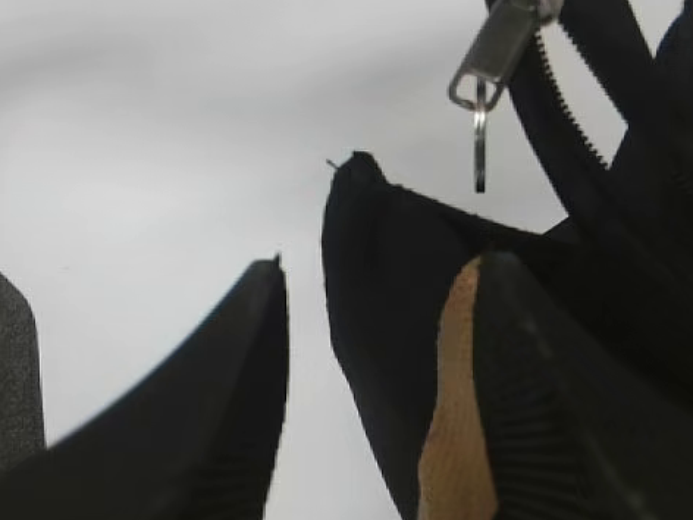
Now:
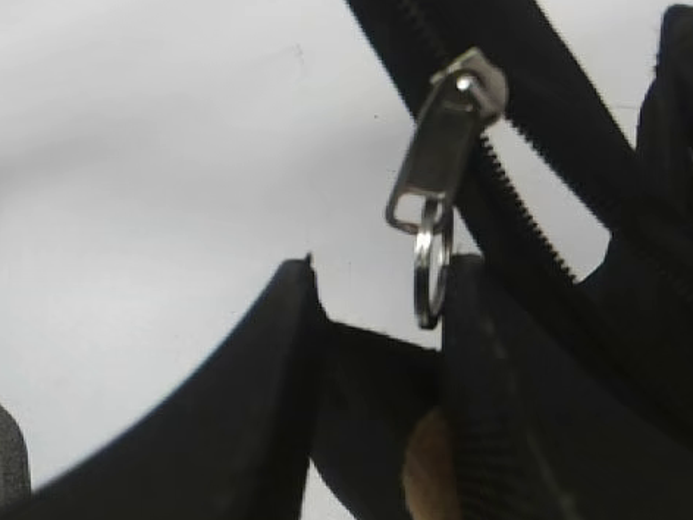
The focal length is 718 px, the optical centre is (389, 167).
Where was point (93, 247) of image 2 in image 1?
[107, 148]
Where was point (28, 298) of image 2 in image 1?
[42, 190]
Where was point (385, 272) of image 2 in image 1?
hidden
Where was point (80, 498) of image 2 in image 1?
on the gripper
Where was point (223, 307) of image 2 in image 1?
[232, 214]
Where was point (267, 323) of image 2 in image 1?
on the gripper
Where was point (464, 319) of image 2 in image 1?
on the gripper
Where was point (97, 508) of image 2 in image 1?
on the gripper
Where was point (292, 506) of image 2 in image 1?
on the gripper
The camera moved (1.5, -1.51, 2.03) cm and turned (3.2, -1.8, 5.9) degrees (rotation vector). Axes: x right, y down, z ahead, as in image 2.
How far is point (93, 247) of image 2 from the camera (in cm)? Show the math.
In image 1: (107, 148)
Lens distortion: small
With the camera's turn undone = (107, 148) rotated by (-3.2, 1.8, -5.9) degrees = (134, 216)
Shift in x = 134 - 93 = 41 px
Pixels from centre = 134 - 389 = -255 px
Depth = (focal length * move right - pixels from centre * move ahead) / shift = (718 * 1.5 - (-255) * 2.03) / 41 = (1077 - (-517.65)) / 41 = 1594.65 / 41 = 38.9 cm
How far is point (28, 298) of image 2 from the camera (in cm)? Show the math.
In image 1: (42, 190)
Lens distortion: small
With the camera's turn undone = (42, 190) rotated by (-3.2, 1.8, -5.9) degrees = (74, 264)
Shift in x = 74 - 28 = 46 px
Pixels from centre = 74 - 389 = -315 px
Depth = (focal length * move right - pixels from centre * move ahead) / shift = (718 * 1.5 - (-315) * 2.03) / 46 = (1077 - (-639.45)) / 46 = 1716.45 / 46 = 37.3 cm
